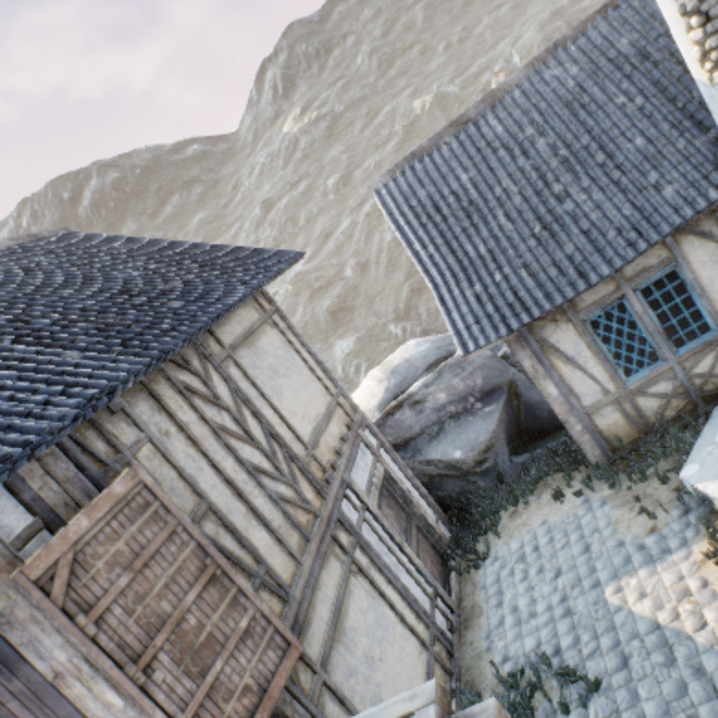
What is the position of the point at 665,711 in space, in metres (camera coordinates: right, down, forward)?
(3.12, 3.56, 5.93)

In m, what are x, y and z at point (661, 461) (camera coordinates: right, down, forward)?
(4.73, 1.58, 8.96)

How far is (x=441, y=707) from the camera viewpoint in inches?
150

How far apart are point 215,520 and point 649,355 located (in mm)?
6884

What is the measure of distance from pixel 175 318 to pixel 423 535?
229 inches

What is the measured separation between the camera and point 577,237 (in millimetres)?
8568

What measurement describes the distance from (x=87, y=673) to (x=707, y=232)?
895cm

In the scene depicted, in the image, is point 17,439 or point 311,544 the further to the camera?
point 311,544

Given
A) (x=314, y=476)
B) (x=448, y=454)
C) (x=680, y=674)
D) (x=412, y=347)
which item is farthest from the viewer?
(x=412, y=347)

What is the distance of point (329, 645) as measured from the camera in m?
6.30

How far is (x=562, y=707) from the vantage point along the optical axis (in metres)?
6.59

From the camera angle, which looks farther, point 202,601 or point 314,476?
point 314,476

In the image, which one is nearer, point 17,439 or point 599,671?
point 17,439

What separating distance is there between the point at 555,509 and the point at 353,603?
4.27m

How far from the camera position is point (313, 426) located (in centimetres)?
875

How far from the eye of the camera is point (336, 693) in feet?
19.6

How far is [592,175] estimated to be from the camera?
8732mm

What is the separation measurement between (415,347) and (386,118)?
64.9 meters

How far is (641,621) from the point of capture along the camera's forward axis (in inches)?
273

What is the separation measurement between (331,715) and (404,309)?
34.5 metres

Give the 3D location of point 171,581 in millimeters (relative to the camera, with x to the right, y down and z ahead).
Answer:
(-1436, 1711, 4712)

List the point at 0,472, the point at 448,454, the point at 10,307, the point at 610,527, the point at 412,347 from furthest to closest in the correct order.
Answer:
1. the point at 412,347
2. the point at 448,454
3. the point at 610,527
4. the point at 10,307
5. the point at 0,472

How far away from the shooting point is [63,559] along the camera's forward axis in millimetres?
4222
